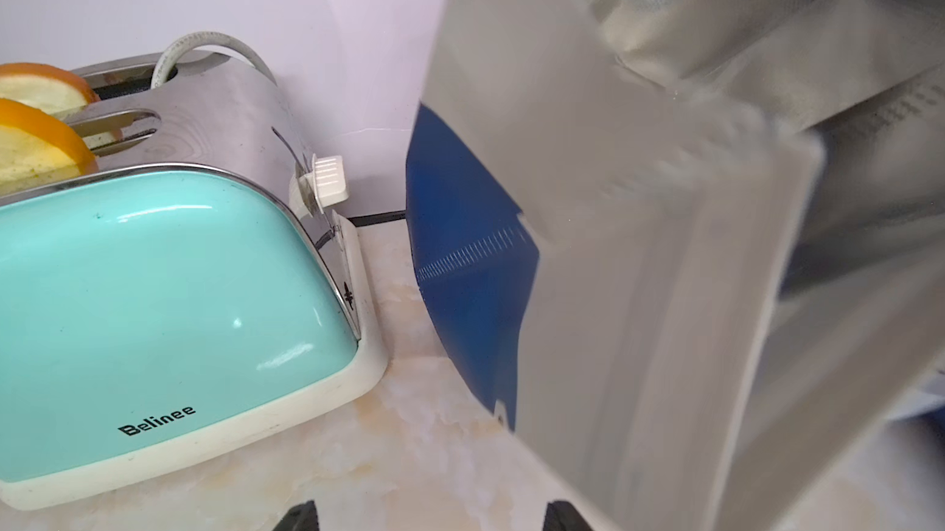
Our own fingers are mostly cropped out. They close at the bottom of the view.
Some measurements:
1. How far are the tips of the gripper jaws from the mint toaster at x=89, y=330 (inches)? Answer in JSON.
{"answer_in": 7.4}
